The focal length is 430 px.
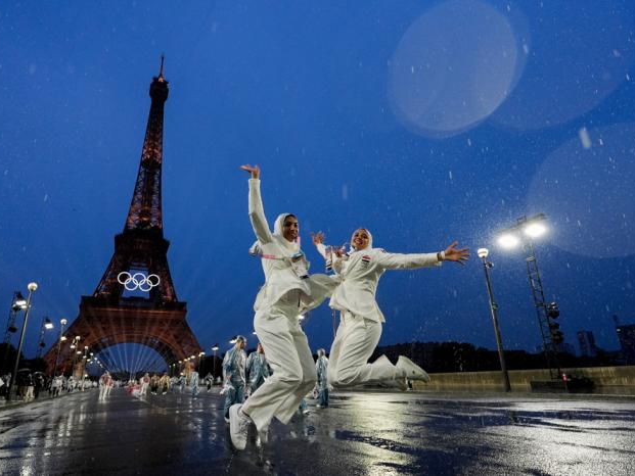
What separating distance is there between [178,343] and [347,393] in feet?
133

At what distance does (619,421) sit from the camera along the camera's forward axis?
6.33 meters

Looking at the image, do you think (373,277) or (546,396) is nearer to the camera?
(373,277)

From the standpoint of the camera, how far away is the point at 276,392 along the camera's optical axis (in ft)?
13.5

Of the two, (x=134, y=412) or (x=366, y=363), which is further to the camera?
(x=134, y=412)

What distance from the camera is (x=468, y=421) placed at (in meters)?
6.89

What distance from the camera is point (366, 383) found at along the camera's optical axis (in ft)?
14.9

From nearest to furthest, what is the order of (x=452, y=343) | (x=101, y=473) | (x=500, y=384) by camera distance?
1. (x=101, y=473)
2. (x=500, y=384)
3. (x=452, y=343)

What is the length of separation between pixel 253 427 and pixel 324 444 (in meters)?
2.89

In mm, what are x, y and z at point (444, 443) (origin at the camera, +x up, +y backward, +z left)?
(-2238, -4664, -1376)

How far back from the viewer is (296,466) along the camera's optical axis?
363cm

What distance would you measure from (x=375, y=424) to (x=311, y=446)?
7.88 feet

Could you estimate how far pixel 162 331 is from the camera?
5711cm

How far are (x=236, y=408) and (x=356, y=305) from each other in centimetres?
163

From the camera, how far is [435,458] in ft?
12.6

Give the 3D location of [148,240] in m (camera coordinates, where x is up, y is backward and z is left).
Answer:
(-0.37, -56.03, 21.57)

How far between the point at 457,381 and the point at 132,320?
44.6 meters

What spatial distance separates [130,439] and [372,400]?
380 inches

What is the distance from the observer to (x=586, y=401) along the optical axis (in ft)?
35.6

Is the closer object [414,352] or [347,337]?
[347,337]

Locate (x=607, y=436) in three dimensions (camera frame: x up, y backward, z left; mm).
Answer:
(-2277, -4869, -3321)

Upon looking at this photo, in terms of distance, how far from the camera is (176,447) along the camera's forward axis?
4.99 meters

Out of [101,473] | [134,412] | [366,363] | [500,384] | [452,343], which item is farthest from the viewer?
[452,343]
